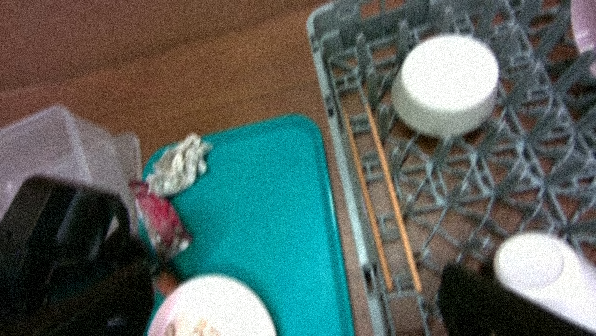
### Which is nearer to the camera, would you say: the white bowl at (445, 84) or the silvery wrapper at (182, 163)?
The white bowl.

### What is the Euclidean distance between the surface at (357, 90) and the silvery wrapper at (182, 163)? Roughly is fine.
11 inches.

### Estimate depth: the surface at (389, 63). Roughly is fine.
17 inches.

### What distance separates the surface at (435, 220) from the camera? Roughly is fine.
14 inches.

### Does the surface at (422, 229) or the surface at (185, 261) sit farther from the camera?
The surface at (185, 261).

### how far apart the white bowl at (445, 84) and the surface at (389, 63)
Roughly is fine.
5 inches.

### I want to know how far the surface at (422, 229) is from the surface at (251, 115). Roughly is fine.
12 inches.

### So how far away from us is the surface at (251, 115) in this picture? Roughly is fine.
20 inches.

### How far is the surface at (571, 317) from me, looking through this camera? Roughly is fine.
9 inches.

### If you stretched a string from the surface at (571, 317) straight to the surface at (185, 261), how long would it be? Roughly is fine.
17 inches.

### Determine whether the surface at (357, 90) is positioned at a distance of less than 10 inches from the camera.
No.

